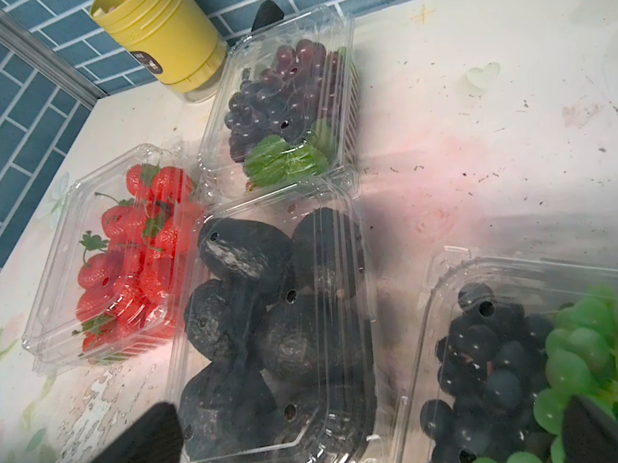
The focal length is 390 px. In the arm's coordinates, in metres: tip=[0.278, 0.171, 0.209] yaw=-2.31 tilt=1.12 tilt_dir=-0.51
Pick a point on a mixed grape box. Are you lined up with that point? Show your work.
Mixed grape box: at (534, 331)
Spot straight below the gripper: (472, 451)
Gap right in the image: about 0.039 m
Gap up in the image: about 0.051 m
Image right, in the arm's axes = (cos(yaw), sin(yaw)) = (cos(-2.31), sin(-2.31)) = (-0.674, -0.739)
Image up, in the arm's axes = (-sin(yaw), cos(yaw)) = (0.739, -0.674)
Move = gap right * image right + gap up * image up = 0.039 * (-0.674, -0.739) + 0.051 * (0.739, -0.674) = (0.011, -0.063) m
New position = tip + move = (0.278, 0.171) + (0.011, -0.063) = (0.289, 0.108) m
Length of the move = sqrt(0.011^2 + (-0.063)^2) = 0.064 m
Lined up (within 0.02 m)? 0.064 >= 0.02, so no
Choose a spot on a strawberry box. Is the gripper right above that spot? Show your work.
Strawberry box: at (124, 242)
Spot straight below the gripper: (472, 451)
Gap right in the image: about -0.326 m
Gap up in the image: about 0.174 m
Image right, in the arm's axes = (cos(yaw), sin(yaw)) = (cos(-2.31), sin(-2.31)) = (-0.674, -0.739)
Image up, in the arm's axes = (-sin(yaw), cos(yaw)) = (0.739, -0.674)
Move = gap right * image right + gap up * image up = -0.326 * (-0.674, -0.739) + 0.174 * (0.739, -0.674) = (0.348, 0.124) m
New position = tip + move = (0.278, 0.171) + (0.348, 0.124) = (0.626, 0.295) m
Length of the move = sqrt(0.348^2 + 0.124^2) = 0.369 m
Lined up (within 0.02 m)? 0.369 >= 0.02, so no
